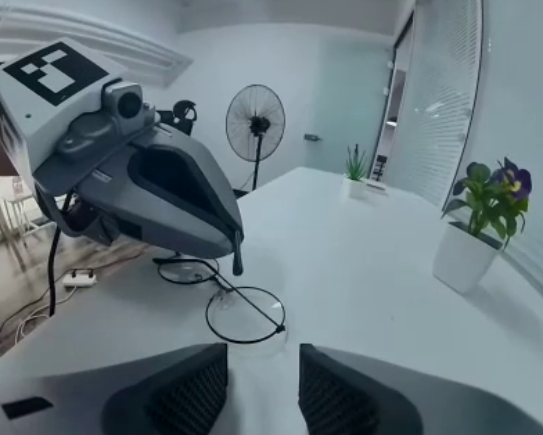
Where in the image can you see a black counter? Not found
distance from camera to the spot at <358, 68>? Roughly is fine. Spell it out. Two hundred twenty-three centimetres
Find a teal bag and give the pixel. Not in this picture
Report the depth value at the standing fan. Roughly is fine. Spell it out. Two hundred eleven centimetres
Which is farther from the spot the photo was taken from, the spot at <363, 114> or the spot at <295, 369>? The spot at <363, 114>
